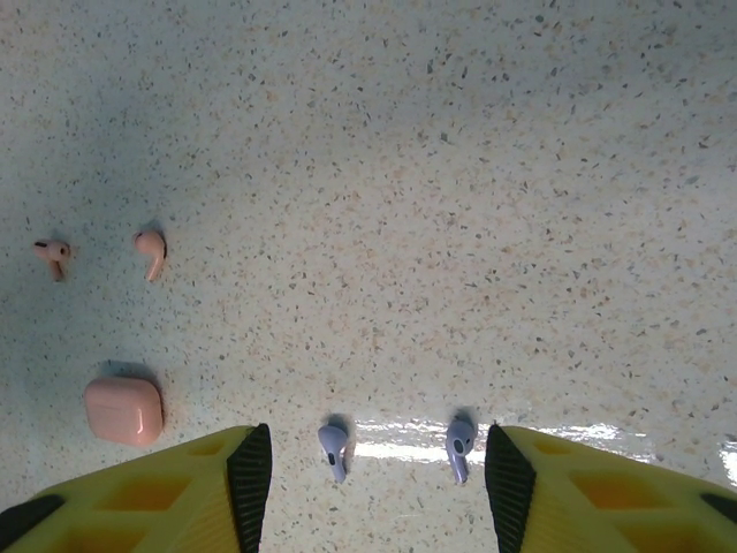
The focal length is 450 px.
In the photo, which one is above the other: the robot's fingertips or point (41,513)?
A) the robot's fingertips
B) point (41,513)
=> A
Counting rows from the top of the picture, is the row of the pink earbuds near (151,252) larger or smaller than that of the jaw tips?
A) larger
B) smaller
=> B
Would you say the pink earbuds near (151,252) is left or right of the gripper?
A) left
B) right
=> A
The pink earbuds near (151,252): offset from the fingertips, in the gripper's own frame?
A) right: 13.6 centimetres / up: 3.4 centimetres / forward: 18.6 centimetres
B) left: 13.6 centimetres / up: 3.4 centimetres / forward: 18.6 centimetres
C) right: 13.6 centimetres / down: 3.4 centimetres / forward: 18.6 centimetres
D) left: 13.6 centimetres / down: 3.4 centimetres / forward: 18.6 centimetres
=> D
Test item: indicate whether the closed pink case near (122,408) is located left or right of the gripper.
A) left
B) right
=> A
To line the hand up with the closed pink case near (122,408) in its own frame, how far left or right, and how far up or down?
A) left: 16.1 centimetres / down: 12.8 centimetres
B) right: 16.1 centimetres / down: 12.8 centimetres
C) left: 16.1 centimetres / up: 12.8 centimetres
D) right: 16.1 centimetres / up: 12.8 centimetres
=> A
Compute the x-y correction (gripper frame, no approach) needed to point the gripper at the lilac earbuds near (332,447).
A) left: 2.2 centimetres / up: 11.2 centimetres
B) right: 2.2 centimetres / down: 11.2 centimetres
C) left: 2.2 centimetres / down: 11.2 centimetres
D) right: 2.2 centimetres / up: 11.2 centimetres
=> C
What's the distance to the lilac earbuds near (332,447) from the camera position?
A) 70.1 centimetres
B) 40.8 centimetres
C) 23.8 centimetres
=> C
